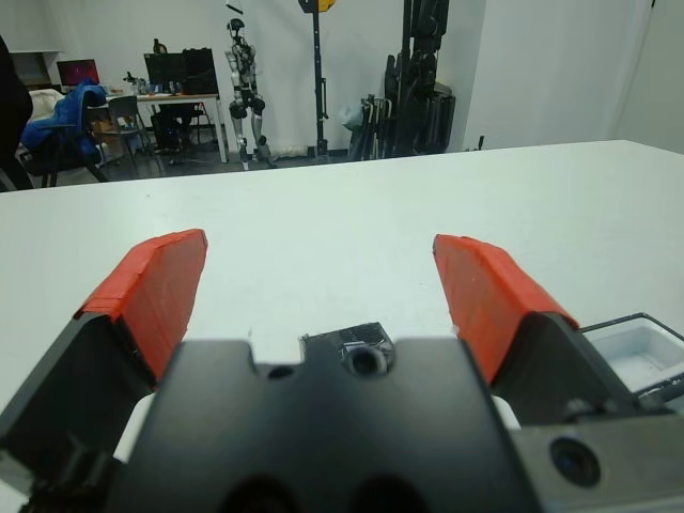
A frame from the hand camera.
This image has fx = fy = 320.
(1) Depth to the spot at (x=588, y=51), please. Use feet. Round it.
Solution: 6 feet, roughly.
(2) Depth to the spot at (x=298, y=89), please. Use feet. Round it.
Solution: 9 feet, roughly.
(3) Depth to the spot at (x=297, y=45), please. Use feet. Round it.
Solution: 8 feet, roughly.
(4) Depth to the spot at (x=667, y=42), please. Use feet. Round it.
Solution: 5 feet, roughly.
(5) Depth to the spot at (x=326, y=26), please. Use feet. Round it.
Solution: 8 feet, roughly.
(6) Depth to the spot at (x=155, y=124), please. Use feet. Round it.
Solution: 10 feet, roughly.
